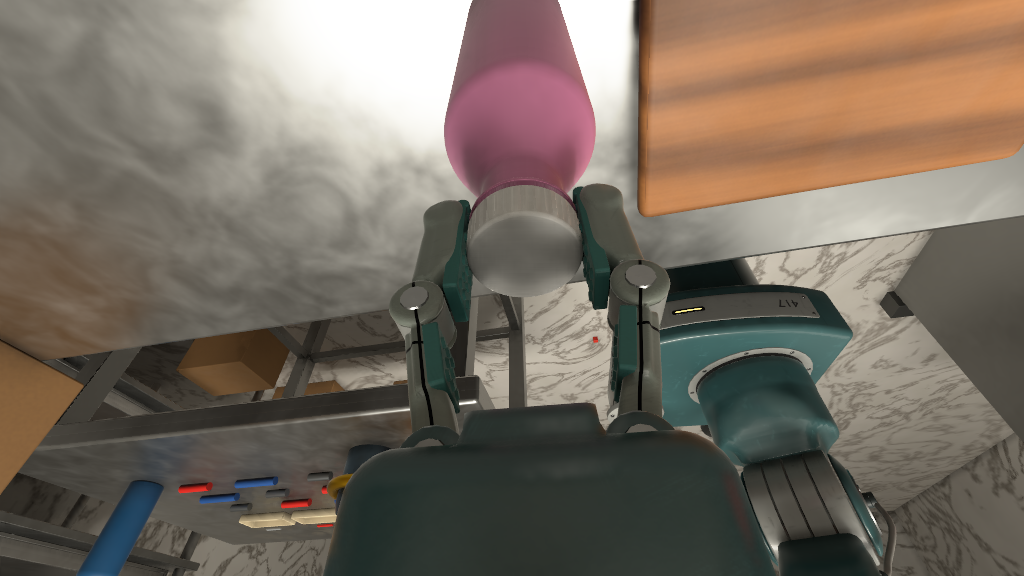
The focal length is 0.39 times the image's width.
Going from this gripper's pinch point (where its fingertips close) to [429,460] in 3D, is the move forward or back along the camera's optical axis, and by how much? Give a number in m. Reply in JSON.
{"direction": "back", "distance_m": 0.059}

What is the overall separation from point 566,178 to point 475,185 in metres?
0.029

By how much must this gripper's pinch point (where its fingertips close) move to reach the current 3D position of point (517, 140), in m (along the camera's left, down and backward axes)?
(0.002, -0.029, -0.006)

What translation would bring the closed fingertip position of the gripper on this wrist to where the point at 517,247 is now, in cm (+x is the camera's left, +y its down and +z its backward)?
(0.2, 0.4, 1.1)

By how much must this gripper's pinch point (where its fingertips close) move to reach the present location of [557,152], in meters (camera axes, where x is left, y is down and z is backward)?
(-0.011, -0.027, -0.009)

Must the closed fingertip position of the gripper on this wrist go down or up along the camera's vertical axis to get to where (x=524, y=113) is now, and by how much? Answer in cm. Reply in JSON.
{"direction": "up", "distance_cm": 3.9}

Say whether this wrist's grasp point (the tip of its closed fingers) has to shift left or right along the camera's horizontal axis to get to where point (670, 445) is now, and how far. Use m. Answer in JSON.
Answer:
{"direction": "right", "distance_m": 0.018}

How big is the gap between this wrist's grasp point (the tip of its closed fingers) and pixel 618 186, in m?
0.233

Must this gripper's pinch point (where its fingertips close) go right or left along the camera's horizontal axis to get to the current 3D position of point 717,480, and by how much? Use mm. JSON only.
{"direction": "right", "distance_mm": 23}

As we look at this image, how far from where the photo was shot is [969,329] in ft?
4.598

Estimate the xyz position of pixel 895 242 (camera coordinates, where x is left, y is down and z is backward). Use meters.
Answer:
(-1.393, -0.165, -1.525)

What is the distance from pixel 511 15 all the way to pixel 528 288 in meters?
0.119

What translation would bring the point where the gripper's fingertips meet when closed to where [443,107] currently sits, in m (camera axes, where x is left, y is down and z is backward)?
(0.049, -0.107, -0.163)

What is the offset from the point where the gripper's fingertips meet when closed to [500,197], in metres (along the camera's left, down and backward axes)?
(0.006, -0.009, 0.012)

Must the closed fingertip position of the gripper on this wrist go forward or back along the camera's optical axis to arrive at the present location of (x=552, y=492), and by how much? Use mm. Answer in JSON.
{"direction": "back", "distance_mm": 65}

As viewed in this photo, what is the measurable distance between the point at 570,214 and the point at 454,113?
0.061 meters

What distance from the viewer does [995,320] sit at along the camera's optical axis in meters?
1.310

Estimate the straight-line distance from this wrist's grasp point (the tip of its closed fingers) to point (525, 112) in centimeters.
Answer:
4.0

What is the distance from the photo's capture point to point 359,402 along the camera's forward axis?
0.663 meters

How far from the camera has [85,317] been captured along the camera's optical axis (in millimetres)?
440
